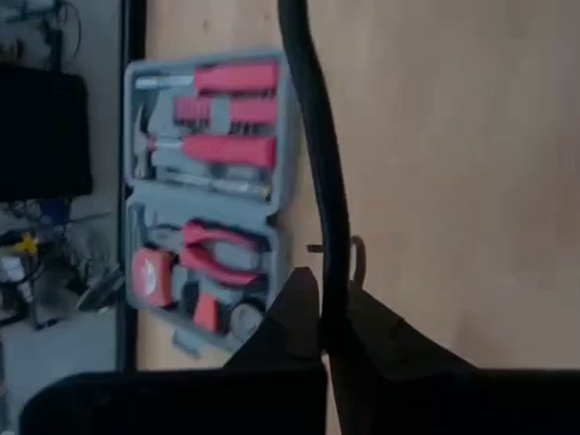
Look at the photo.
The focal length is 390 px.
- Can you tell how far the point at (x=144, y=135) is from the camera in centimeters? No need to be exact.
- ~39cm
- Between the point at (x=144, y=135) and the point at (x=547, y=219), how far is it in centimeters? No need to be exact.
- ~34cm
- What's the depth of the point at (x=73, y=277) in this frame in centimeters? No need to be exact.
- ~228cm
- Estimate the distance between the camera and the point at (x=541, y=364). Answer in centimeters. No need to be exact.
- ~22cm
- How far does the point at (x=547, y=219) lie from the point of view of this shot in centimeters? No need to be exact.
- ~21cm
